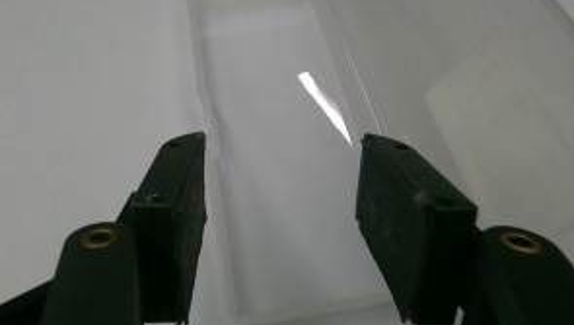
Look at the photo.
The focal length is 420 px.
If I'm looking through this camera, how far away is pixel (497, 67)?
1) 13.5 centimeters
2) 26.6 centimeters
1) 13.5 centimeters
From the camera, how far is pixel (487, 59)?
1) 3.0 centimeters
2) 13.8 centimeters
3) 6.4 centimeters
2) 13.8 centimeters
How far away does pixel (218, 205) sit from the point where this was shot?
1) 4.0 centimeters
2) 17.9 centimeters
3) 6.6 centimeters
4) 10.9 centimeters
2) 17.9 centimeters
Who's closer to the camera, pixel (327, 178) or pixel (448, 71)?
1) pixel (448, 71)
2) pixel (327, 178)
1) pixel (448, 71)
Of pixel (39, 178) and pixel (209, 324), which sits deeper in the scene?
1) pixel (209, 324)
2) pixel (39, 178)
2) pixel (39, 178)
